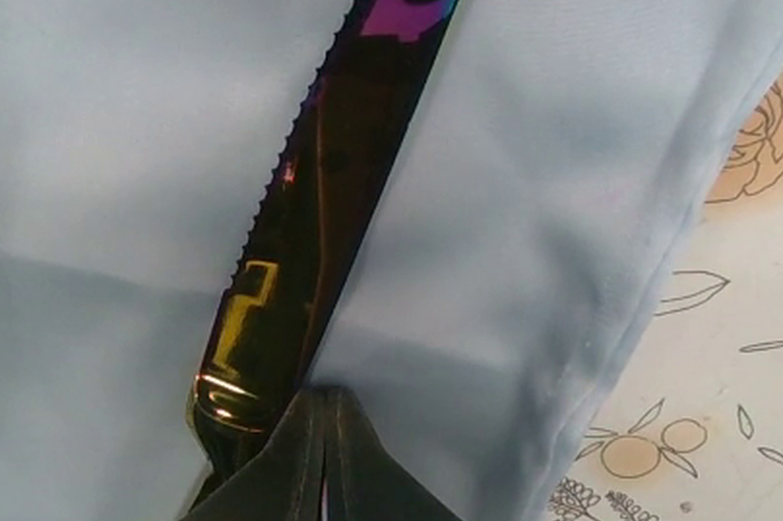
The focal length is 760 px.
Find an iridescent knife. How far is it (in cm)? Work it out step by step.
Position in the image: (340, 153)
Endpoints: (296, 126), (389, 164)
Span in pixels = sqrt((389 - 296)^2 + (164 - 126)^2) = 100 px
Actual span ≈ 1.6 cm
Distance = focal length * actual span / span in pixels = 760 * 1.6 / 100 = 12.2 cm
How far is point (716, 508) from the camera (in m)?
0.15
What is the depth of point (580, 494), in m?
0.16
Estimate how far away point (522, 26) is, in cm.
11.4
